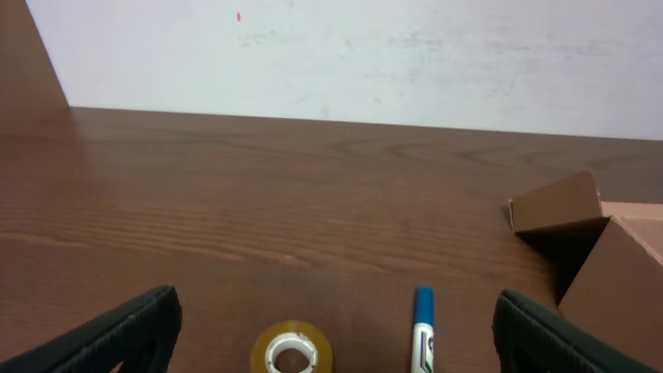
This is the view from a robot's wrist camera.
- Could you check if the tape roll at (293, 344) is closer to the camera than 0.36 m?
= Yes.
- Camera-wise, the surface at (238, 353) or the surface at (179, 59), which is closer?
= surface at (238, 353)
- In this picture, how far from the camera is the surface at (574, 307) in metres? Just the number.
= 0.255
